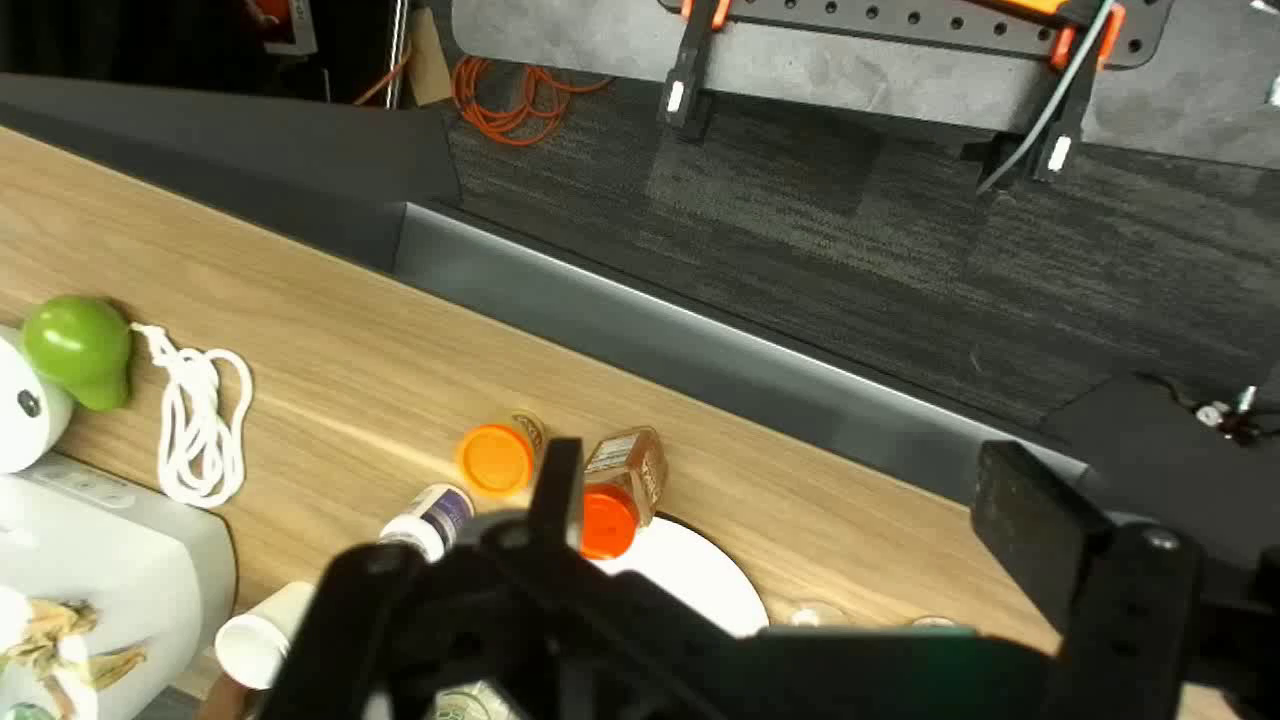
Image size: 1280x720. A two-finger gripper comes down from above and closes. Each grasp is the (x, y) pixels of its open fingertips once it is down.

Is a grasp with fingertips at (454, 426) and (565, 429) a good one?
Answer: Yes

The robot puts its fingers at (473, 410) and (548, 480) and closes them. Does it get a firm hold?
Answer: Yes

